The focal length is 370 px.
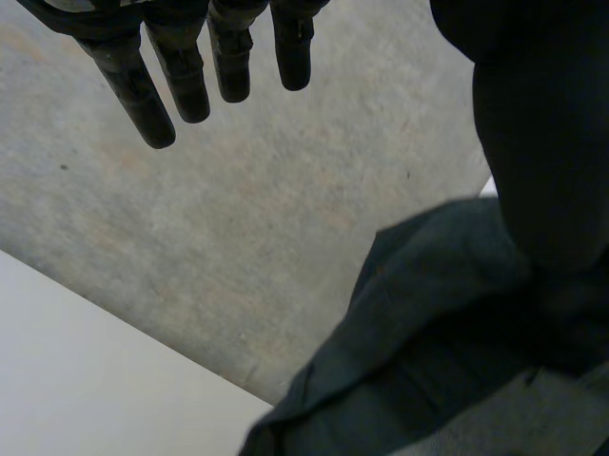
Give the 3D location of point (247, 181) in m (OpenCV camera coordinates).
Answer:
(-0.074, -0.063, 0.478)

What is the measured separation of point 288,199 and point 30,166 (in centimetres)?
31.2

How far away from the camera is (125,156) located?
1.498 feet

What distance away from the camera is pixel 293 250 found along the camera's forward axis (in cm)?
49.1

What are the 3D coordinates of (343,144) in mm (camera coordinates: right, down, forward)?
(51, -114, 493)

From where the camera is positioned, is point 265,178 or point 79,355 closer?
point 79,355

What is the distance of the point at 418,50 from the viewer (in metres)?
0.500

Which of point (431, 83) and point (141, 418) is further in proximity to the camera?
point (431, 83)

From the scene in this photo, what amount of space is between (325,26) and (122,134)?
0.959 feet

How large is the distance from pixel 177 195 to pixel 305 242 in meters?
0.174

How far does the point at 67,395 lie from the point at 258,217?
271mm

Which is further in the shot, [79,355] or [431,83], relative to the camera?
[431,83]

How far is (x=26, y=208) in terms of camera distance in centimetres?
44.4

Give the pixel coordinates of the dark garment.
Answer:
(448, 332)

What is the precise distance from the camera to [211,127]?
0.468m

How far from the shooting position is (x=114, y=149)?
45.4cm

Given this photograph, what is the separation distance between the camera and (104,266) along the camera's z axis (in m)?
0.460

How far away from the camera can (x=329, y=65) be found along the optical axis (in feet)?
1.590
